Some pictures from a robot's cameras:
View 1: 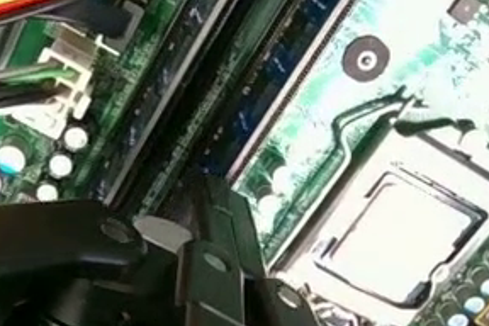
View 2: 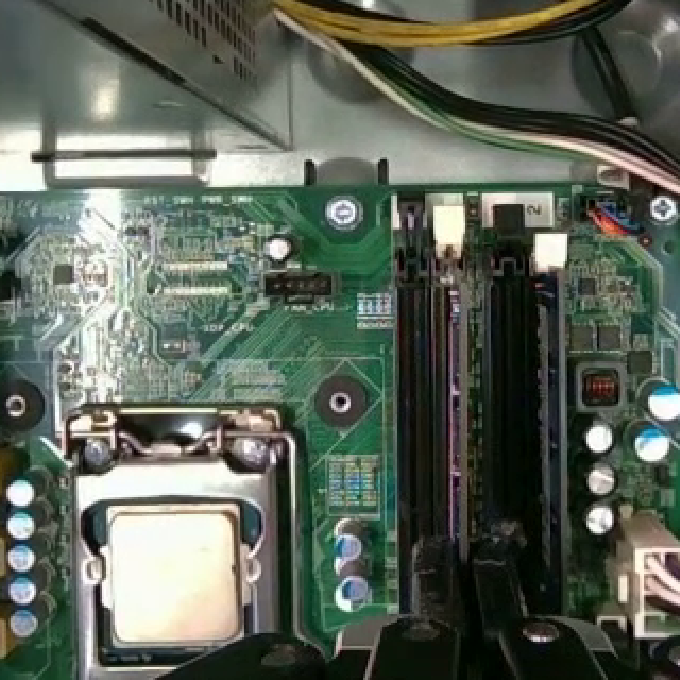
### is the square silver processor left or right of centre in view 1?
right

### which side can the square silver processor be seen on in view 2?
left

